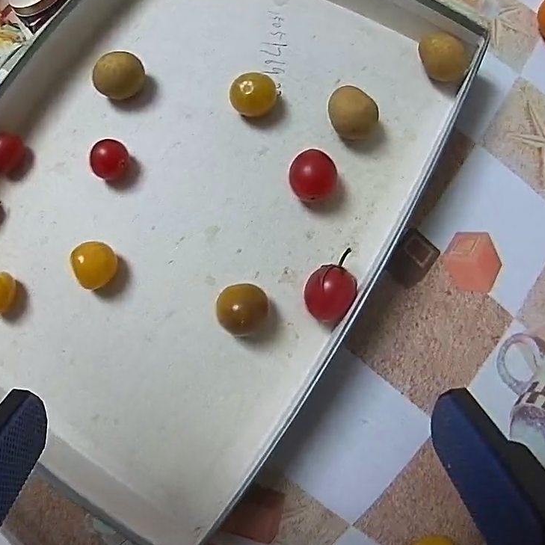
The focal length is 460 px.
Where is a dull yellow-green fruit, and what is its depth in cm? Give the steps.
Pixel: (353, 111)
Opposite edges: (332, 93), (371, 132)
Size in pixels = √((371 − 332)² + (132 − 93)²) = 55 px
Real size ≈ 2.5 cm
Depth = focal length × real size / size in pixels = 460 × 2.5 / 55 = 20.9 cm
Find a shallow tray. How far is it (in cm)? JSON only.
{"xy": [167, 412], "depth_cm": 20.1}
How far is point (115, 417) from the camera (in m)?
0.202
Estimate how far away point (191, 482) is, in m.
0.194
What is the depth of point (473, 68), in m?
0.186
